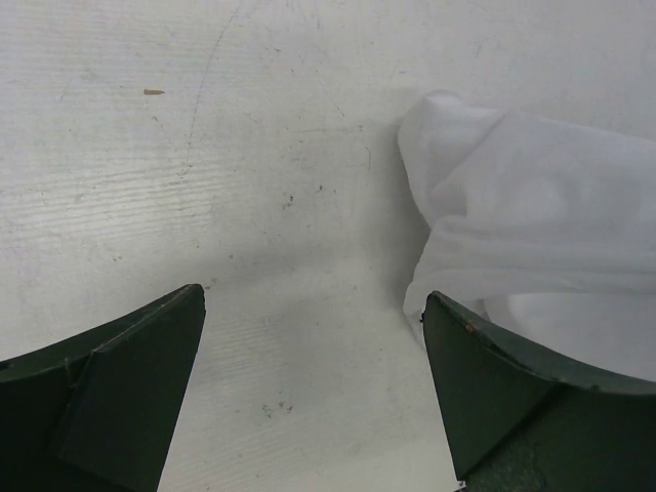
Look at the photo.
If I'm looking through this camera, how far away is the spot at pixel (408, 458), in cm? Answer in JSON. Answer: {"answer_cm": 33.1}
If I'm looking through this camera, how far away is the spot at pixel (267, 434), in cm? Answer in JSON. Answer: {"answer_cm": 29.0}
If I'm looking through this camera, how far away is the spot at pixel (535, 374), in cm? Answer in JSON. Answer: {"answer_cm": 7.3}
